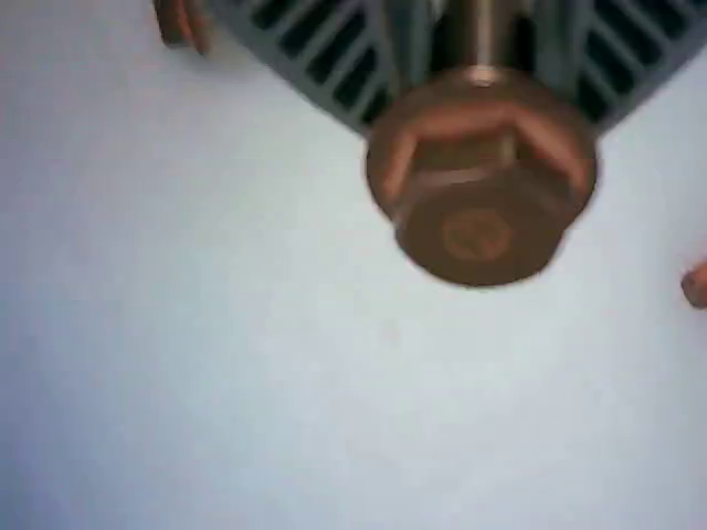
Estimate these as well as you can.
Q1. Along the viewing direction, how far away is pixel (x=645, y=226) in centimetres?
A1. 23.0 cm

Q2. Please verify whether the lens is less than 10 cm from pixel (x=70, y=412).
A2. No

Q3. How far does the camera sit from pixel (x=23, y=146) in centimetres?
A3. 23.6 cm

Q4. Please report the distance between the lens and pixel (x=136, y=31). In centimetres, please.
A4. 22.0 cm

